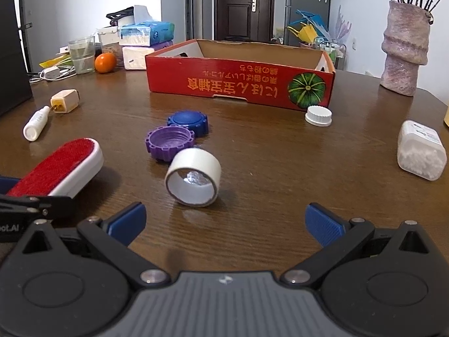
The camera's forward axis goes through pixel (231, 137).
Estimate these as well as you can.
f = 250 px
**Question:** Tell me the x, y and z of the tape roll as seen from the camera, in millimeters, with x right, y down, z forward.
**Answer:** [-32, 30, 220]

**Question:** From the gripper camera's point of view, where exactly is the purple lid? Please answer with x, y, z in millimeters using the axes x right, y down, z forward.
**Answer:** [-70, -5, 268]

